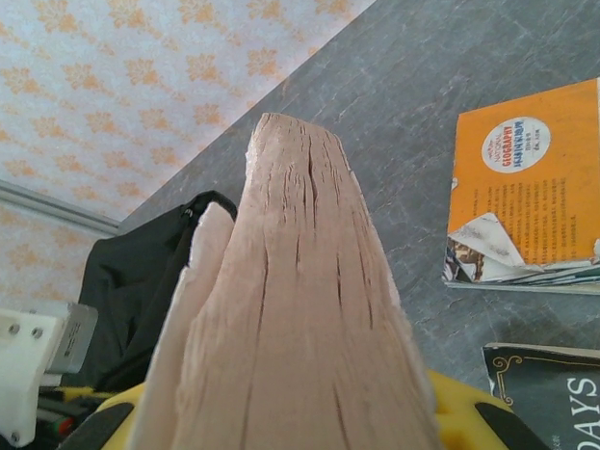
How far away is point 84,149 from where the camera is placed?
70.9 centimetres

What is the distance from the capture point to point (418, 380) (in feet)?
0.21

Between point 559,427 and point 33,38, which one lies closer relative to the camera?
point 559,427

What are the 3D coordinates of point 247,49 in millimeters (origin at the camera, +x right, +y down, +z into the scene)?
(-79, -266, 566)

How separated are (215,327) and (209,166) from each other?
632mm

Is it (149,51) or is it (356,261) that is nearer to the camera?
(356,261)

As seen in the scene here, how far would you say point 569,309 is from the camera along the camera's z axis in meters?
0.25

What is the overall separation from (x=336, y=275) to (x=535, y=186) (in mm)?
261

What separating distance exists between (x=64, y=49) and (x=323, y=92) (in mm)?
385

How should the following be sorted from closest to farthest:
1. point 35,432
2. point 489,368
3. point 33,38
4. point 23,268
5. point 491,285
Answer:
point 35,432
point 489,368
point 491,285
point 33,38
point 23,268

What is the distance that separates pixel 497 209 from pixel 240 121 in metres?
0.47

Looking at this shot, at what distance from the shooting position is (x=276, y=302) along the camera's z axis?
0.236 feet

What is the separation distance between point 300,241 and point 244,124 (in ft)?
1.93

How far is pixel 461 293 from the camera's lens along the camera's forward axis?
297 mm

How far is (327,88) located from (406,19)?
0.13 m

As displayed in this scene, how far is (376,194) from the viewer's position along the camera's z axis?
15.35 inches

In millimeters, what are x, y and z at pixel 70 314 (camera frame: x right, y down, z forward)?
(-137, 54, 225)

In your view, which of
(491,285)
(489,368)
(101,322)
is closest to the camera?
(489,368)

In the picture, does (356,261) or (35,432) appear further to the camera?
(35,432)

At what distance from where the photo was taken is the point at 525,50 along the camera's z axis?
32.9 cm

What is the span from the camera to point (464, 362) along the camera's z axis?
0.28 m

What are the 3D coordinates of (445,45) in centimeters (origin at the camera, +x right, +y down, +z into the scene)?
(15.5, -19.1, 39.4)

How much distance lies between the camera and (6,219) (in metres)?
0.76
